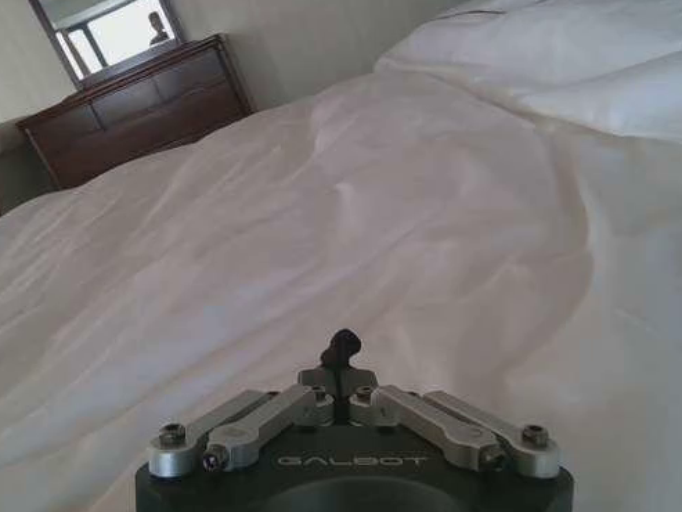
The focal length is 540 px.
shallower of the spot at pixel (x=400, y=145) and the spot at pixel (x=541, y=359): spot at pixel (x=541, y=359)
shallower of the spot at pixel (x=72, y=336) and the spot at pixel (x=479, y=18): spot at pixel (x=72, y=336)
shallower of the spot at pixel (x=320, y=87) and the spot at pixel (x=603, y=442): spot at pixel (x=603, y=442)
the spot at pixel (x=479, y=379) observed depth (mm): 256
